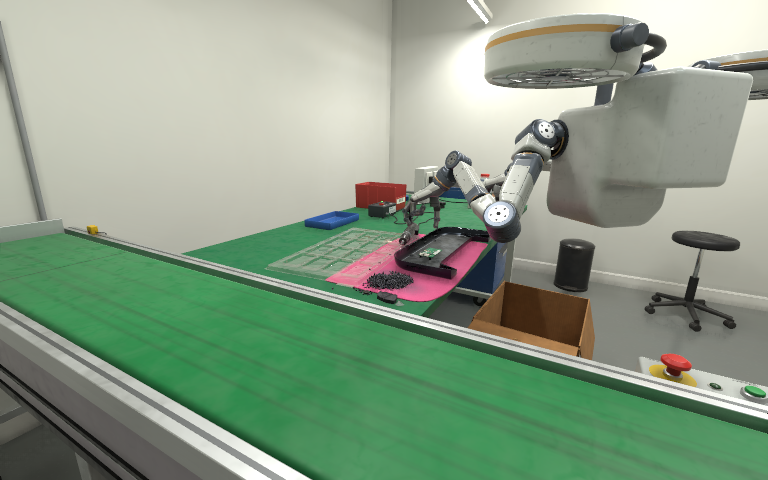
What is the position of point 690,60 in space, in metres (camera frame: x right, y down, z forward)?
(2.073, -1.214, 2.420)

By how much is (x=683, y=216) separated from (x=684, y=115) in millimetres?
2492

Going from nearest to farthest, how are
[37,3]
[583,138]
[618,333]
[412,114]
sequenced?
1. [583,138]
2. [37,3]
3. [618,333]
4. [412,114]

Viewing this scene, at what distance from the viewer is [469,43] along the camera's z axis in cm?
305.5

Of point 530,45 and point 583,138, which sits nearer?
point 530,45

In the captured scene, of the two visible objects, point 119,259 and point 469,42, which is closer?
point 119,259

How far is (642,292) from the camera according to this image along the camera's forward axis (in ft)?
9.189

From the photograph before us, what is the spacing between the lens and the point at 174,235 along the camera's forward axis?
5.895ft

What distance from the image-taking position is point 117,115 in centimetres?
150.7

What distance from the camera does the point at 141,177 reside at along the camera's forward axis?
1623 millimetres

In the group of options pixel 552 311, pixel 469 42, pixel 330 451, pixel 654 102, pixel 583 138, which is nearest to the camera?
pixel 330 451

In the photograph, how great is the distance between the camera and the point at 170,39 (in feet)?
5.408

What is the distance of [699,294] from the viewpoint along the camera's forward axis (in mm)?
2673

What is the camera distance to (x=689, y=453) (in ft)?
1.360

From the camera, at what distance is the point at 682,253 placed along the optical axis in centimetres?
267.8

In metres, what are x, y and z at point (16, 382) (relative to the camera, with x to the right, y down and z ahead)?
(-0.704, 0.273, 0.685)

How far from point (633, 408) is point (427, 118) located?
3.203 meters

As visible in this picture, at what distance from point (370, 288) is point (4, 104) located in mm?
1424

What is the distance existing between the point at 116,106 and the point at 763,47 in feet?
11.945

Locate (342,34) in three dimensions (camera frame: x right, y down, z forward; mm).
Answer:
(-316, -1567, 2728)

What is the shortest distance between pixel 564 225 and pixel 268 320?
291.8 centimetres

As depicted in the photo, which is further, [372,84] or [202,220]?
[372,84]

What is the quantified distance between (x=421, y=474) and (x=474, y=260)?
2.489 ft
